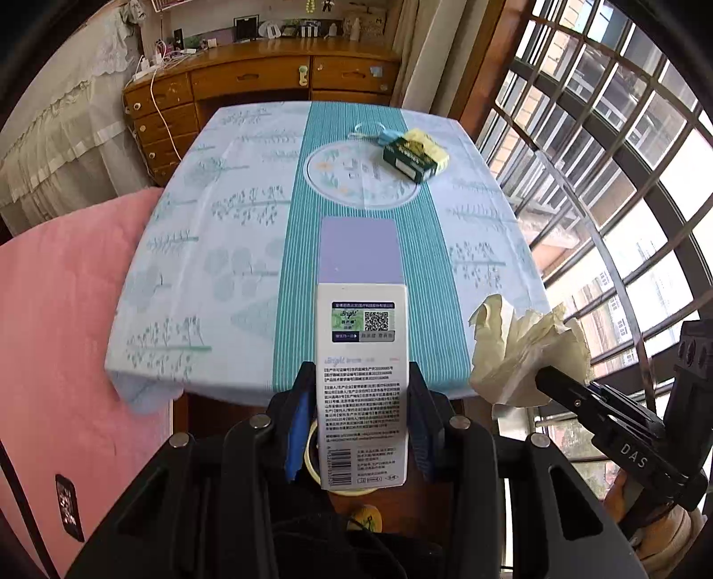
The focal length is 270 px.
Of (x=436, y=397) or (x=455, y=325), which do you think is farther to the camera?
(x=455, y=325)

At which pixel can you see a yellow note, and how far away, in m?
[435, 152], 0.405 m

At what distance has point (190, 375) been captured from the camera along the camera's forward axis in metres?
0.241

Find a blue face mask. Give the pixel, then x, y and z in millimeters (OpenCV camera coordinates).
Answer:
(383, 134), at (51, -305, 440)

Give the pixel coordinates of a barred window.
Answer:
(624, 178)

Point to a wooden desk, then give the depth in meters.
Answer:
[268,76], 0.706 meters

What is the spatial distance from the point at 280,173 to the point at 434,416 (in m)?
0.410

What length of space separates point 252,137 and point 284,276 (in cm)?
32.8

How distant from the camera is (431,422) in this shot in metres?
0.078

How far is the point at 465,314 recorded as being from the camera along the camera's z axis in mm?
322

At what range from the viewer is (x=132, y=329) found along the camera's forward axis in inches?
9.76

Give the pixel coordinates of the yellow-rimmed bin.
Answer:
(312,463)

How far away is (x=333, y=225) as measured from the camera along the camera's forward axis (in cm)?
12.3

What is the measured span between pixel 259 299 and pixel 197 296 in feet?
0.255

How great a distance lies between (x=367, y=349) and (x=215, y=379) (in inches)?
8.34

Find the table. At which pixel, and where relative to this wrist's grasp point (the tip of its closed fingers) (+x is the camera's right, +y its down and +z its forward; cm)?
[214,250], offset (-17.8, -9.7, 18.1)

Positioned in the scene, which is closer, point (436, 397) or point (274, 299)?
point (436, 397)

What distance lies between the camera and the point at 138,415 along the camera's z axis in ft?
1.091

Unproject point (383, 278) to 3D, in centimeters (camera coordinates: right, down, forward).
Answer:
(1.1, -0.9, 11.2)

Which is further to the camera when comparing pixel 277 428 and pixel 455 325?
pixel 455 325

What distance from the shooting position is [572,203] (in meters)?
0.437

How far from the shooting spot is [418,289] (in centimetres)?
32.8

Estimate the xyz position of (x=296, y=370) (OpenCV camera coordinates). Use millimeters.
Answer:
(-59, 70, 264)
